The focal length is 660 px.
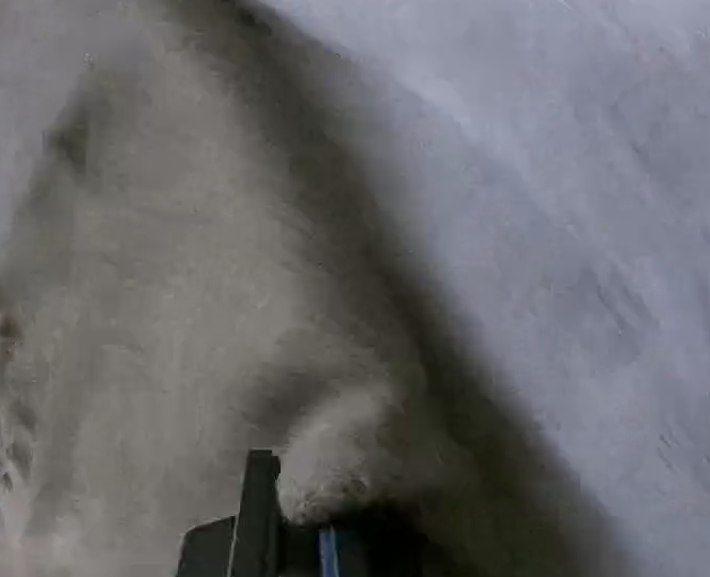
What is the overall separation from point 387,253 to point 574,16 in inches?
2.11

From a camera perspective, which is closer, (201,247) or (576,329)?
(576,329)

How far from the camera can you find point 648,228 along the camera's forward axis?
0.085 metres

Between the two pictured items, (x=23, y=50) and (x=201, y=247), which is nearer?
(x=201, y=247)

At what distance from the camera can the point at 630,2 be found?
3.20 inches

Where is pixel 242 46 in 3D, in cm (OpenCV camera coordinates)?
(-2.5, -5.5, 14.2)

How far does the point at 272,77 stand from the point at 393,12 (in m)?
0.037

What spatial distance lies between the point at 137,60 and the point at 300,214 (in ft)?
0.266

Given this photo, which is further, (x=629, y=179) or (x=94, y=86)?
(x=94, y=86)

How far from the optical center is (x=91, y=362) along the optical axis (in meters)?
0.190

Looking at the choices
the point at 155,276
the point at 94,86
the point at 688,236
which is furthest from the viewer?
the point at 94,86

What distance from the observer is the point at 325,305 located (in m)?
0.117

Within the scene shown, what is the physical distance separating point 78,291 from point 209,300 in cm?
8.1

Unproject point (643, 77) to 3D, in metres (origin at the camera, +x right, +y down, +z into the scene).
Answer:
(0.040, -0.029, 0.083)

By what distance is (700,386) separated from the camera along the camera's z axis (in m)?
0.080

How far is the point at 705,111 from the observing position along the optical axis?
3.02 inches

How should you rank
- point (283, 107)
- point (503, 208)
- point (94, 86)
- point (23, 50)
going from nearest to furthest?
1. point (503, 208)
2. point (283, 107)
3. point (94, 86)
4. point (23, 50)

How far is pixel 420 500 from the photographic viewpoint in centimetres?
10.2

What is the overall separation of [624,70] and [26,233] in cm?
22.6

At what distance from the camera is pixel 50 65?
8.55 inches

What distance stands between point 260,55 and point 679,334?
0.343 ft

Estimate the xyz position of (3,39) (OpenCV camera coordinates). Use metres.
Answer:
(-0.153, -0.113, 0.250)

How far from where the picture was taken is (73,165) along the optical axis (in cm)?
20.5
